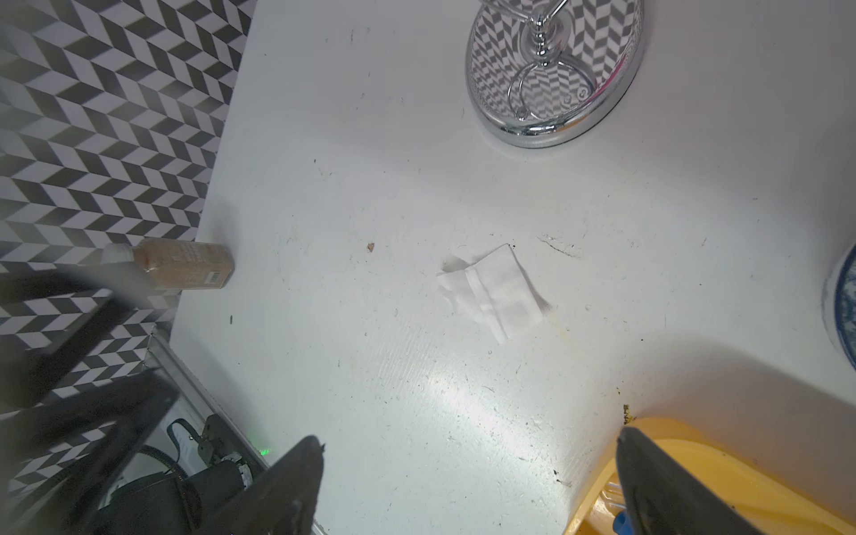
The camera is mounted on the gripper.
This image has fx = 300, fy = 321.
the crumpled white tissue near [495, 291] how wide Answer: Roughly 6.8 centimeters.
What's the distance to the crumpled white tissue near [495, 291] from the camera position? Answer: Roughly 27.6 centimeters.
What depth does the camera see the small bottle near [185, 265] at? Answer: Roughly 39.6 centimeters.
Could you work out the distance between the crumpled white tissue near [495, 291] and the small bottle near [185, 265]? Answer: Roughly 41.4 centimeters.
